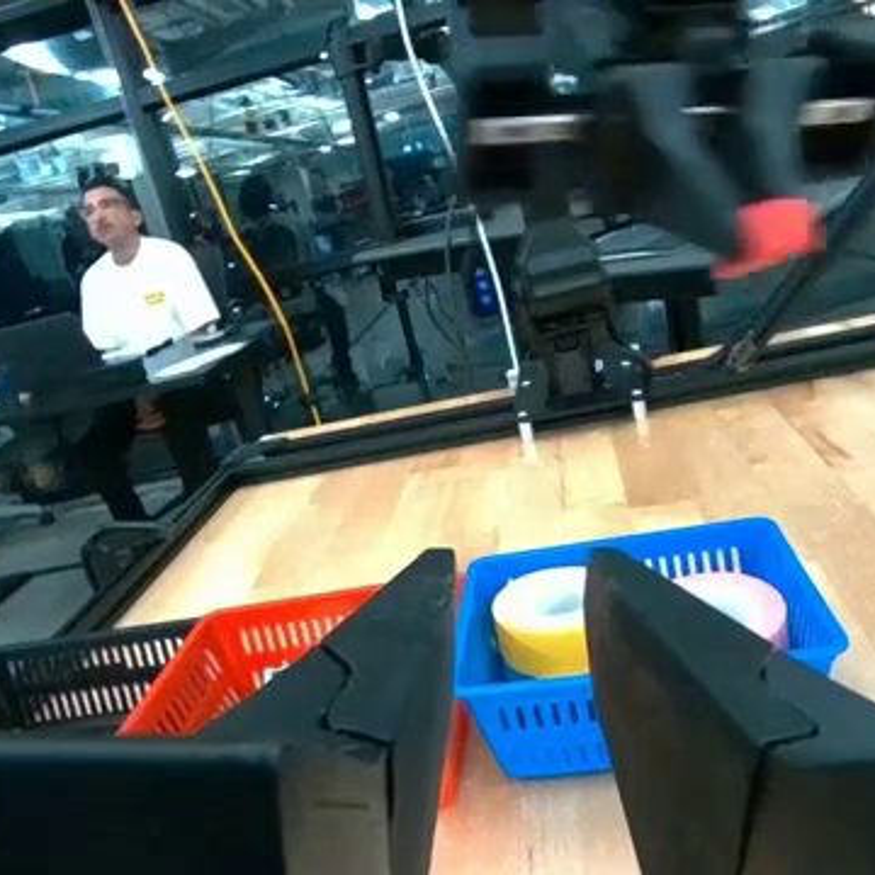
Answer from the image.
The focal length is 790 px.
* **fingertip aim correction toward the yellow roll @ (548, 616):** 36 millimeters to the right, then 141 millimeters down
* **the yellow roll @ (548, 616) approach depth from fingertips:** 216 millimeters
